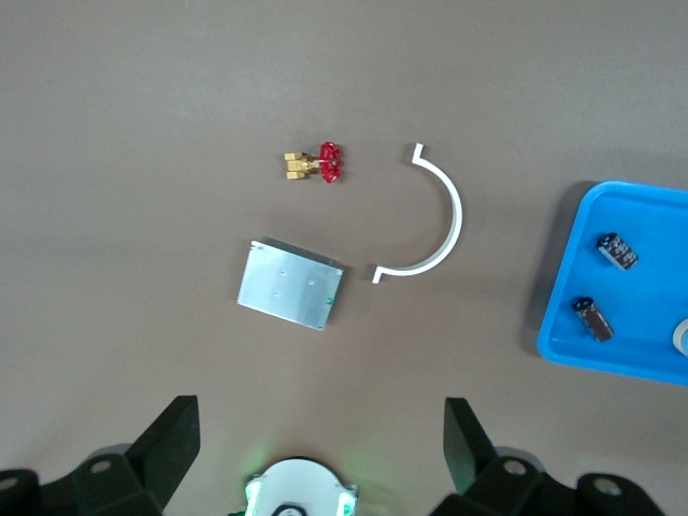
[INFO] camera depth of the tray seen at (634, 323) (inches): 23.5
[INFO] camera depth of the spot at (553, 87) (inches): 20.5
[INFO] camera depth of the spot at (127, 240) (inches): 24.5
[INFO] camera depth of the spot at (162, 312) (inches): 25.6
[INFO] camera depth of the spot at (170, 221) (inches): 24.0
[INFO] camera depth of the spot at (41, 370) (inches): 27.5
